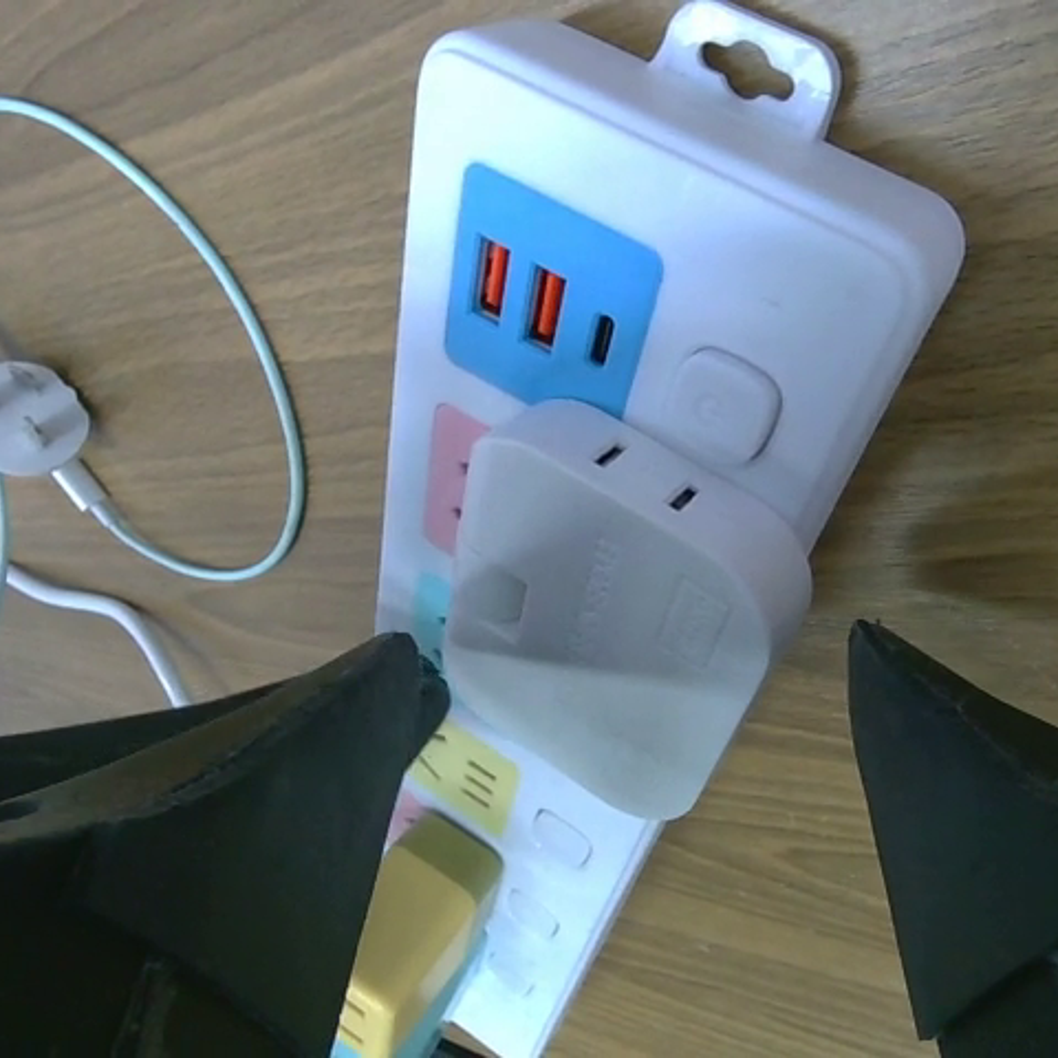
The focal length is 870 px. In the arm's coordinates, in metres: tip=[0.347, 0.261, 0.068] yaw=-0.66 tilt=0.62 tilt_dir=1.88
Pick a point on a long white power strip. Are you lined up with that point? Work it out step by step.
Long white power strip: at (834, 287)
Spot straight below the gripper: (630, 648)
Offset right in the picture ≈ 0.030 m
Offset up in the picture ≈ 0.065 m
Picture right, in the arm's axes = (cos(yaw), sin(yaw)) = (cos(-0.66), sin(-0.66)) = (0.790, -0.613)
Picture up, in the arm's axes = (-sin(yaw), cos(yaw)) = (0.613, 0.790)
Move = offset right × picture right + offset up × picture up = 0.030 × (0.790, -0.613) + 0.065 × (0.613, 0.790) = (0.064, 0.033) m
Target = tip + move = (0.347, 0.261) + (0.064, 0.033) = (0.411, 0.294) m
Length of the move = √(0.064² + 0.033²) = 0.072 m
Lined up (within 0.02 m)? 0.072 ≥ 0.02, so no
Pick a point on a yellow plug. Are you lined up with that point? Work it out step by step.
Yellow plug: at (404, 926)
Spot straight below the gripper: (630, 648)
Offset right in the picture ≈ -0.052 m
Offset up in the picture ≈ -0.087 m
Picture right, in the arm's axes = (cos(yaw), sin(yaw)) = (cos(-0.66), sin(-0.66)) = (0.790, -0.613)
Picture up, in the arm's axes = (-sin(yaw), cos(yaw)) = (0.613, 0.790)
Move = offset right × picture right + offset up × picture up = -0.052 × (0.790, -0.613) + (-0.087) × (0.613, 0.790) = (-0.094, -0.037) m
Target = tip + move = (0.347, 0.261) + (-0.094, -0.037) = (0.253, 0.224) m
Length of the move = √((-0.094)² + (-0.037)²) = 0.101 m
Lined up (within 0.02 m)? 0.101 ≥ 0.02, so no
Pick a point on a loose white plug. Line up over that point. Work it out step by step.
Loose white plug: at (18, 419)
Spot straight below the gripper: (630, 648)
Offset right in the picture ≈ -0.210 m
Offset up in the picture ≈ -0.002 m
Picture right, in the arm's axes = (cos(yaw), sin(yaw)) = (cos(-0.66), sin(-0.66)) = (0.790, -0.613)
Picture up, in the arm's axes = (-sin(yaw), cos(yaw)) = (0.613, 0.790)
Move = offset right × picture right + offset up × picture up = -0.210 × (0.790, -0.613) + (-0.002) × (0.613, 0.790) = (-0.167, 0.127) m
Target = tip + move = (0.347, 0.261) + (-0.167, 0.127) = (0.180, 0.388) m
Length of the move = √((-0.167)² + 0.127²) = 0.210 m
Lined up already (within 0.02 m)? 0.210 ≥ 0.02, so no
